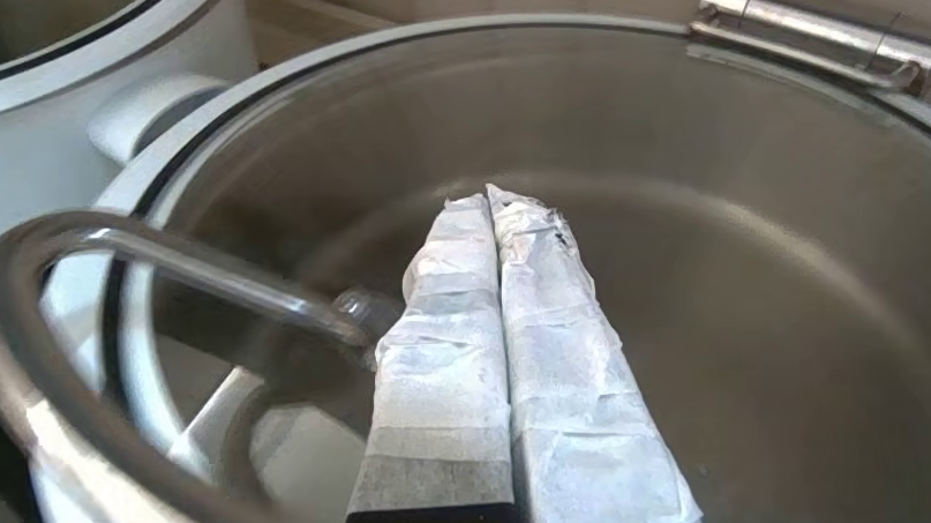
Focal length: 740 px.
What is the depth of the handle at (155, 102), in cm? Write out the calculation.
Physical span ≈ 6.5 cm
Opposite edges: (97, 147), (193, 74)
Span in the image = √((193 - 97)² + (147 - 74)²) = 121 px
Depth = focal length · physical span / span in the image = 740 · 6.5 / 121 = 39.8 cm
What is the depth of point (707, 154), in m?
0.36
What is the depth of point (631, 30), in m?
0.36
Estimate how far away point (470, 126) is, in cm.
38.3
